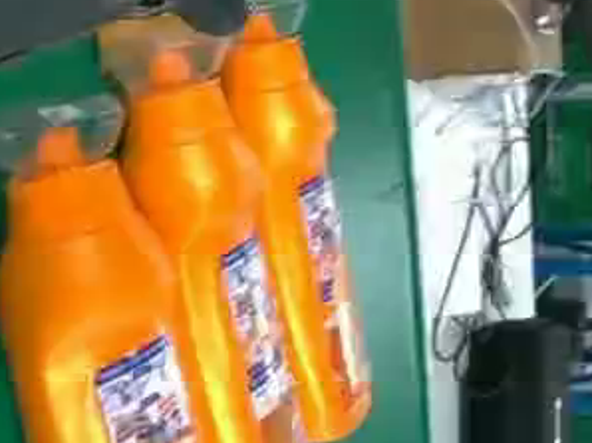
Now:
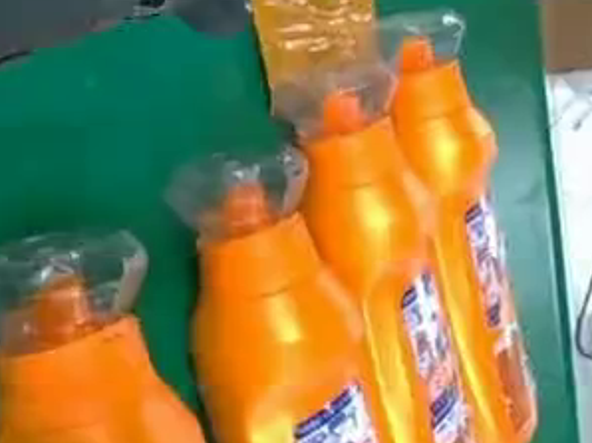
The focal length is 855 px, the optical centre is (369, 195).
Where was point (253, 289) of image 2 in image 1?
[59, 228]
